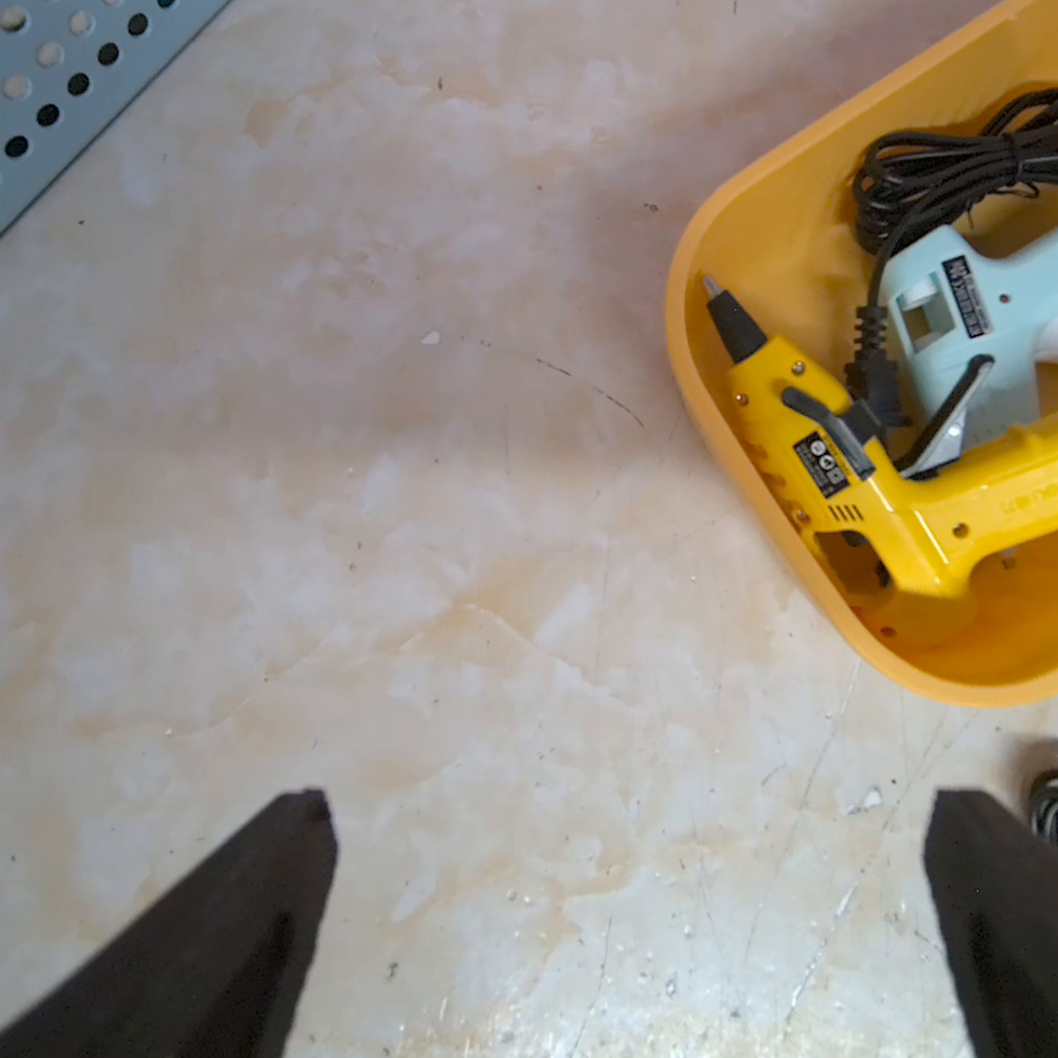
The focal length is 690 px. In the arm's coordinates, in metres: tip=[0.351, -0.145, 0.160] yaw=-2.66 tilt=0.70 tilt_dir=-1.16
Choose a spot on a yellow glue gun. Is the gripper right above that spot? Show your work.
Yellow glue gun: at (899, 537)
Spot straight below the gripper: (603, 696)
Error right in the picture ~ 0.090 m
Error up in the picture ~ 0.048 m
Picture right, in the arm's axes = (cos(yaw), sin(yaw)) = (cos(-2.66), sin(-2.66)) = (-0.886, -0.463)
Picture up, in the arm's axes = (-sin(yaw), cos(yaw)) = (0.463, -0.886)
Move = error right * picture right + error up * picture up = 0.090 * (-0.886, -0.463) + 0.048 * (0.463, -0.886) = (-0.058, -0.084) m
Target = tip + move = (0.351, -0.145) + (-0.058, -0.084) = (0.293, -0.229) m
Length of the move = sqrt((-0.058)**2 + (-0.084)**2) = 0.102 m
Lined up (within 0.02 m)? 0.102 >= 0.02, so no
